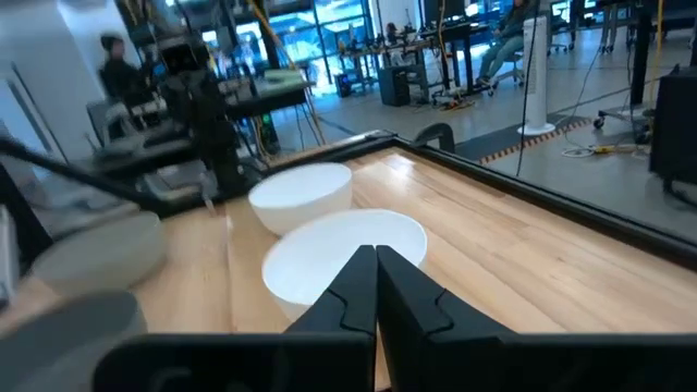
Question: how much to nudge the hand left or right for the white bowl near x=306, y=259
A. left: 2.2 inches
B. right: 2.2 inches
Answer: A

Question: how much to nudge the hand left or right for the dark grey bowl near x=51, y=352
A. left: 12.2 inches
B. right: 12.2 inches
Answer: A

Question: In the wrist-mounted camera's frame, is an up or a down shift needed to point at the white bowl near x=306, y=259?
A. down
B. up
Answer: A

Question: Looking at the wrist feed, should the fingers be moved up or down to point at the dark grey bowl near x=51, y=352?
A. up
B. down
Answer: B

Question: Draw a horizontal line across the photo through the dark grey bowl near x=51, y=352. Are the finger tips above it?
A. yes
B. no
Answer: A

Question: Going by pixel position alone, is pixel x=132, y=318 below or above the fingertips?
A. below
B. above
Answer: A

